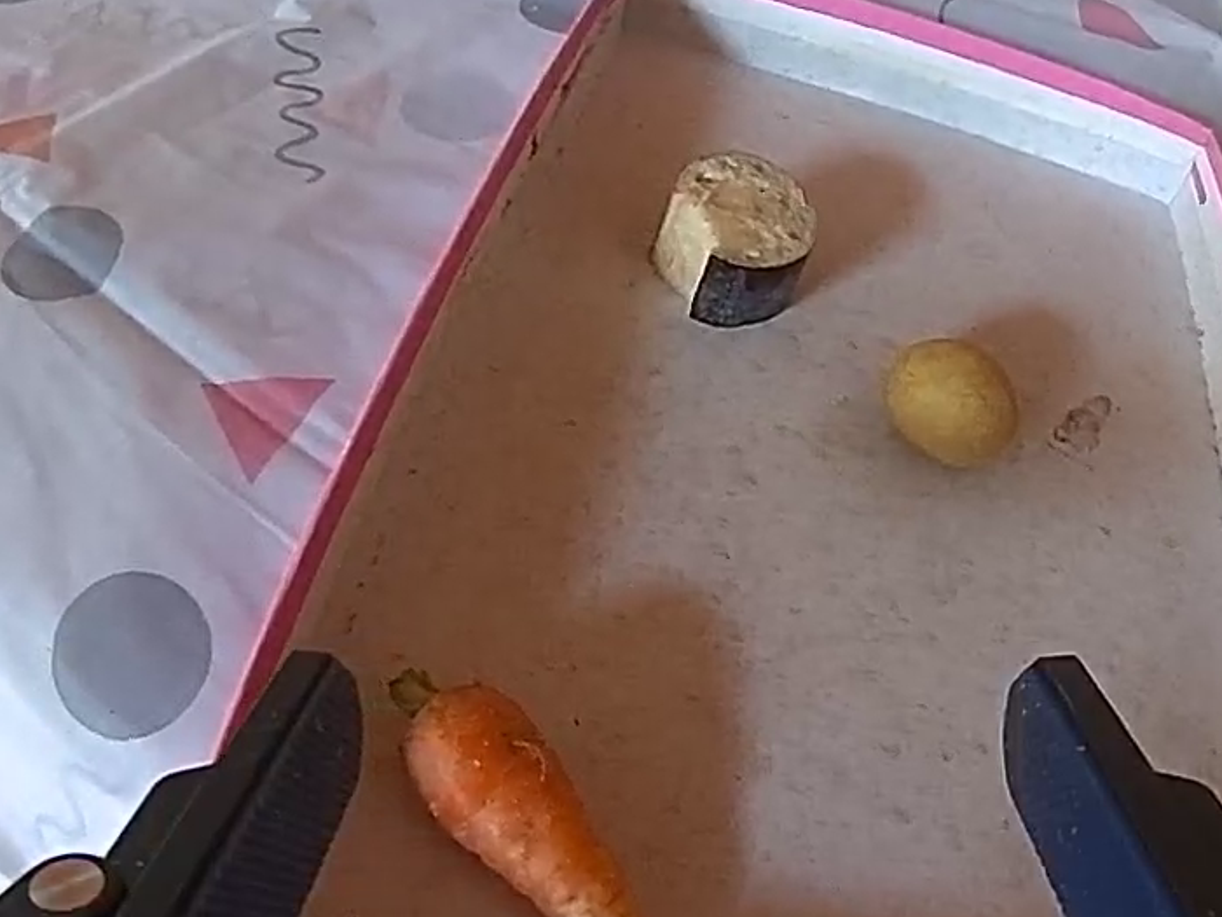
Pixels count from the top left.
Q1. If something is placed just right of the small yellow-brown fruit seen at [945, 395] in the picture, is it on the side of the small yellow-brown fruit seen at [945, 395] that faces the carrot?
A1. no

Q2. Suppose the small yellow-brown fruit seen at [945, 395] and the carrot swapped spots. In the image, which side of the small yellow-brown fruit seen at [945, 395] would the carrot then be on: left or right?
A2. right

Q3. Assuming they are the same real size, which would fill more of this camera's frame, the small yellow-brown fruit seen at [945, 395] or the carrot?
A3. the carrot

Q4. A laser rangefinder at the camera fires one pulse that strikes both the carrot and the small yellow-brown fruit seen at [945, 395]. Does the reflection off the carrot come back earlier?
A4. yes

